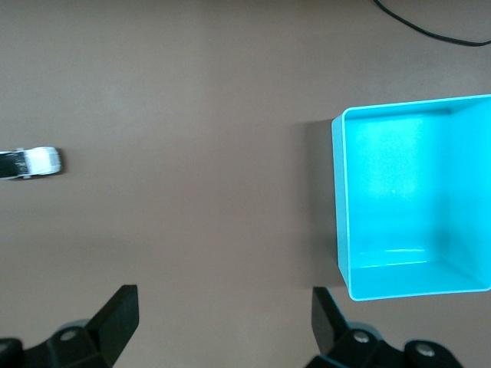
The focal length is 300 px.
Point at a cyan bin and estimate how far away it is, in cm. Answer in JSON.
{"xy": [337, 200], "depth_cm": 53.5}
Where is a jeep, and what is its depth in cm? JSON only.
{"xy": [30, 162], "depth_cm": 53.4}
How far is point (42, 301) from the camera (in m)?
0.60
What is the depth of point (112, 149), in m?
0.56
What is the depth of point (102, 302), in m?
0.60
